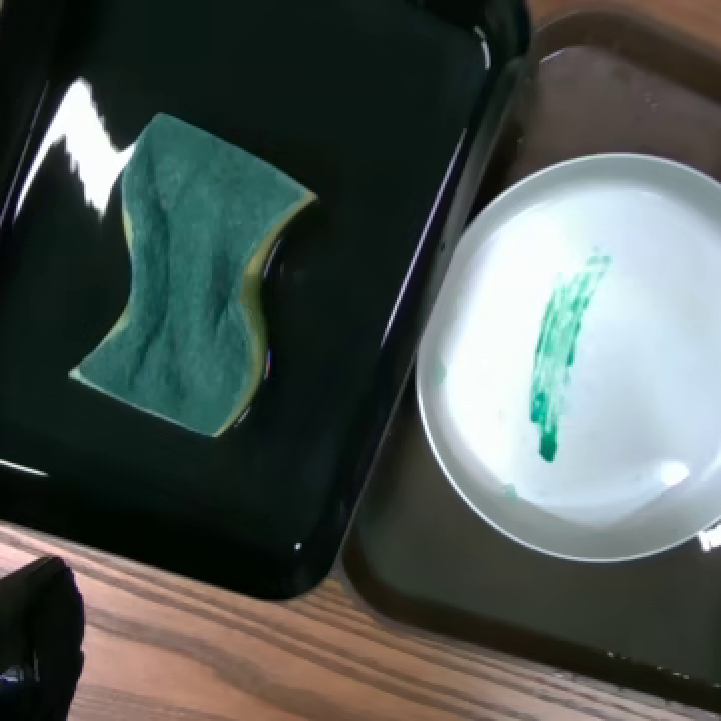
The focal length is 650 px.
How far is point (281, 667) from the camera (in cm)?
30.9
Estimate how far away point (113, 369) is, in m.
0.257
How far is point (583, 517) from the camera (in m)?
0.314
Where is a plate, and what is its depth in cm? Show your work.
Pixel: (615, 331)
Edge pixels: (526, 543), (695, 171)
Span in the image = sqrt((695 - 526)^2 + (543 - 171)^2) = 409 px
True span: about 18.5 cm
Depth = focal length * true span / span in the image = 650 * 18.5 / 409 = 29.4 cm
